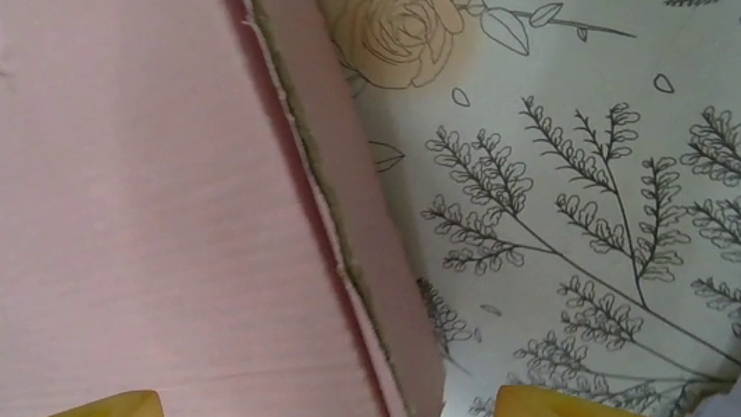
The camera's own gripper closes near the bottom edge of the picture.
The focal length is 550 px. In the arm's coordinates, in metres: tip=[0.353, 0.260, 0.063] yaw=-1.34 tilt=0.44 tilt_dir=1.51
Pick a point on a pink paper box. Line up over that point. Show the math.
Pink paper box: at (106, 220)
Where the gripper would land: (363, 360)
Offset right in the picture ≈ -0.063 m
Offset up in the picture ≈ 0.022 m
Picture right, in the arm's axes = (cos(yaw), sin(yaw)) = (cos(-1.34), sin(-1.34)) = (0.229, -0.973)
Picture up, in the arm's axes = (-sin(yaw), cos(yaw)) = (0.973, 0.229)
Move = offset right × picture right + offset up × picture up = -0.063 × (0.229, -0.973) + 0.022 × (0.973, 0.229) = (0.007, 0.066) m
Target = tip + move = (0.353, 0.260) + (0.007, 0.066) = (0.360, 0.326) m
Distance to move = √(0.007² + 0.066²) = 0.066 m
Lined up to begin with (within 0.02 m)? 0.066 ≥ 0.02, so no
